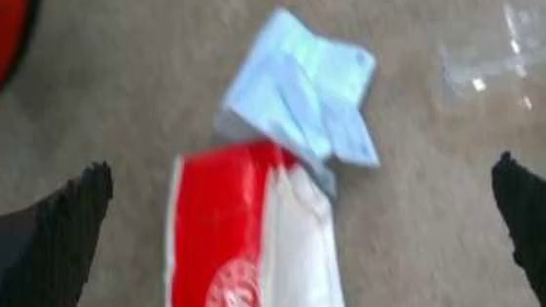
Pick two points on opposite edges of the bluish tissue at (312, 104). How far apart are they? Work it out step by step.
Real size: about 9.5 cm
Opposite edges: (241, 64), (371, 137)
Size in the image = sqrt((371 - 241)^2 + (137 - 64)^2) = 149 px
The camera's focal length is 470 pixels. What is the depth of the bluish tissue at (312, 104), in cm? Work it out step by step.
Depth = focal length * real size / size in the image = 470 * 9.5 / 149 = 30.0 cm
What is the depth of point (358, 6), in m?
0.331
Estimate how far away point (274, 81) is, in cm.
28.5
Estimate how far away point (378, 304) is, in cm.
27.2
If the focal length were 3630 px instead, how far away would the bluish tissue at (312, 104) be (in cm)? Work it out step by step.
Depth = focal length * real size / size in the image = 3630 * 9.5 / 149 = 231.4 cm
